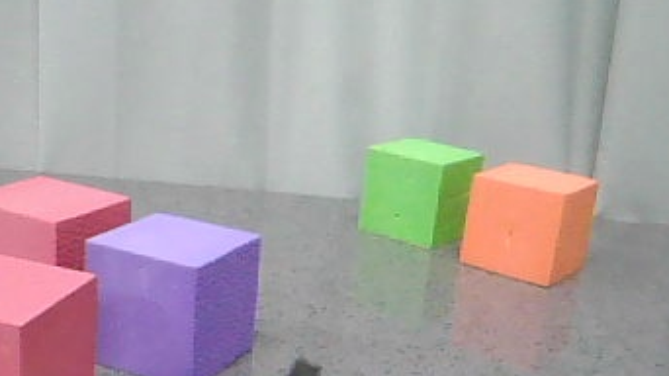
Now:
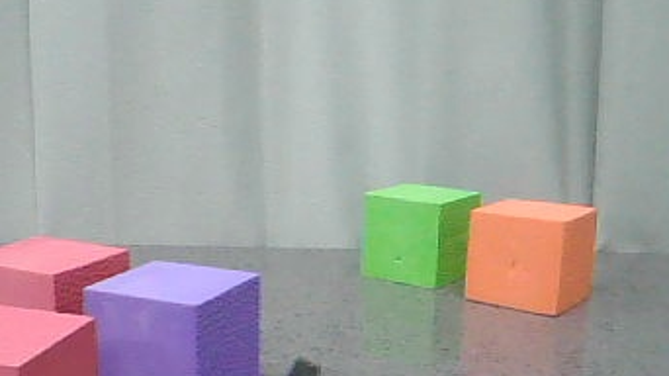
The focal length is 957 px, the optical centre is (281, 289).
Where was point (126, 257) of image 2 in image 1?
[128, 206]
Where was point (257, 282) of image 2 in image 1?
[257, 243]
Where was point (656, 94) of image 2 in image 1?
[668, 66]
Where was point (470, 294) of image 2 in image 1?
[465, 258]
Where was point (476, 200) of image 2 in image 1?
[479, 162]
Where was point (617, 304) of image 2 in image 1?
[609, 277]
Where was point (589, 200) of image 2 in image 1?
[591, 168]
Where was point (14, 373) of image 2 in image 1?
[16, 331]
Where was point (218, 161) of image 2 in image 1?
[222, 102]
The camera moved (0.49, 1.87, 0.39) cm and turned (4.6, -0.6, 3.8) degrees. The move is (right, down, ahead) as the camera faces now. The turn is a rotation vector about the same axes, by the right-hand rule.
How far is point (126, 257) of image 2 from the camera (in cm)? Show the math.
Same point in image 1: (128, 206)
Lens distortion: small
Without the rotation = (128, 206) rotated by (-4.6, 0.6, -3.8) degrees = (136, 293)
Shift in y = 293 − 257 = 36 px
Pixels from centre = 293 − 289 = 4 px
Depth = (focal length × move down − pixels from centre × move ahead) / shift = (957 × 1.87 − 4 × 0.39) / 36 = (1789.59 − 1.56) / 36 = 1788.03 / 36 = 49.7 cm
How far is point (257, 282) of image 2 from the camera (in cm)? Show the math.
Same point in image 1: (257, 243)
Lens distortion: small
Without the rotation = (257, 243) rotated by (-4.6, 0.6, -3.8) degrees = (267, 321)
Shift in y = 321 − 282 = 39 px
Pixels from centre = 321 − 289 = 32 px
Depth = (focal length × move down − pixels from centre × move ahead) / shift = (957 × 1.87 − 32 × 0.39) / 39 = (1789.59 − 12.48) / 39 = 1777.11 / 39 = 45.6 cm
